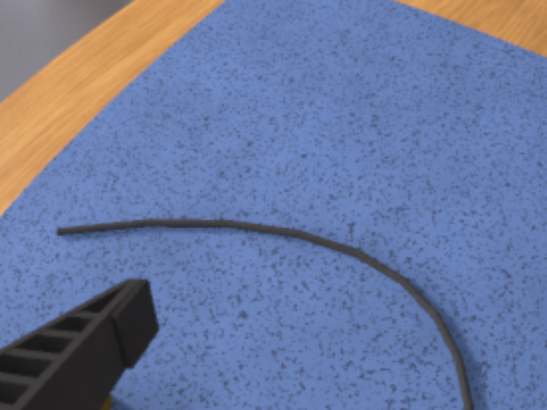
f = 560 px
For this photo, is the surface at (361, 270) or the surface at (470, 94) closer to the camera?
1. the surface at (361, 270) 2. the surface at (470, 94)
1
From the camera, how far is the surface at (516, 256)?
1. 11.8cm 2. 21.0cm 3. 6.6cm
2
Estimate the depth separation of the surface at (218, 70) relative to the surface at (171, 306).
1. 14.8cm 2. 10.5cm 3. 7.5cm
3
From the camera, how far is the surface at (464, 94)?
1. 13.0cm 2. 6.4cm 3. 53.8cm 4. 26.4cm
4
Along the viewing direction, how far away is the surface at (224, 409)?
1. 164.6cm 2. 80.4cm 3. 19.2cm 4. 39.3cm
3
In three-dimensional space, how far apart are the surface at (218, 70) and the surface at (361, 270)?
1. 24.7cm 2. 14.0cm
2
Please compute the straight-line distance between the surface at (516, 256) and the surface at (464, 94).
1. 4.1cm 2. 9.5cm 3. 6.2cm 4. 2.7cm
2
